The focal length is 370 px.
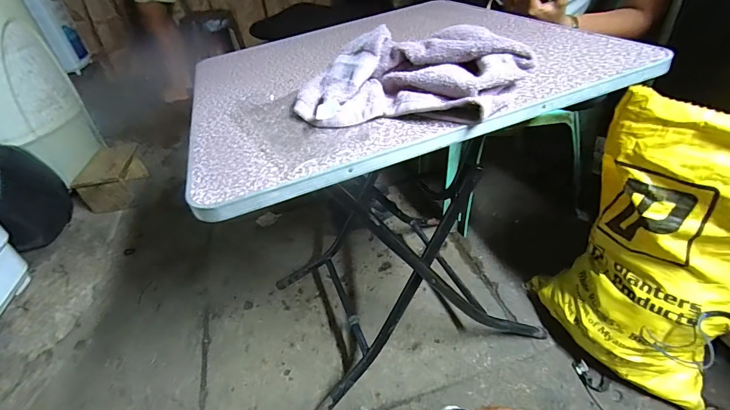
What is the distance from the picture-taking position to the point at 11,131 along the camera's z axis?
52.99 inches

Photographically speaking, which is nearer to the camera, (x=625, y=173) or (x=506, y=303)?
(x=625, y=173)

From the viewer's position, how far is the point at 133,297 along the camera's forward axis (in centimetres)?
113.5

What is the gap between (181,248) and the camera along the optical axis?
129.2cm

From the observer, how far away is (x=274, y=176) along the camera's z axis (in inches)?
14.21

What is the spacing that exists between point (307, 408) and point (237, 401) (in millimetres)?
174

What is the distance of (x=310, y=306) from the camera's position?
105.9 centimetres

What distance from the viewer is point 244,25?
2.537 meters

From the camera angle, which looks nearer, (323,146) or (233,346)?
(323,146)

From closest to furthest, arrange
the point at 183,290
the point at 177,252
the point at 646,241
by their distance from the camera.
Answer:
1. the point at 646,241
2. the point at 183,290
3. the point at 177,252

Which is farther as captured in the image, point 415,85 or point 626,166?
point 626,166

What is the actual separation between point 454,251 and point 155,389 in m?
0.901

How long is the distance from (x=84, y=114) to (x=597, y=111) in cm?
203.8

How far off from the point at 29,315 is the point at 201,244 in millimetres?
519

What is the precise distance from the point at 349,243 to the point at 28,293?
1064 mm

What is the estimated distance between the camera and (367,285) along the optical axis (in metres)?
1.093

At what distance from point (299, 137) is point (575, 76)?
1.089ft

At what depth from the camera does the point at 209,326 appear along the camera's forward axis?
3.371 ft

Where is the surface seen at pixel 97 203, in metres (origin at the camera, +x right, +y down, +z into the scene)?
(-1.038, -0.005, 1.431)

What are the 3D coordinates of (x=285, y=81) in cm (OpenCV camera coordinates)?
(-12.7, -19.7, 58.7)

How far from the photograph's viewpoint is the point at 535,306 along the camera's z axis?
3.225 ft

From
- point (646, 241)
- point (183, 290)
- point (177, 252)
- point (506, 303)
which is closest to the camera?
point (646, 241)

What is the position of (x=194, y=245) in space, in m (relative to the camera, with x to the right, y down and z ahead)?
(-0.604, 0.144, 1.303)
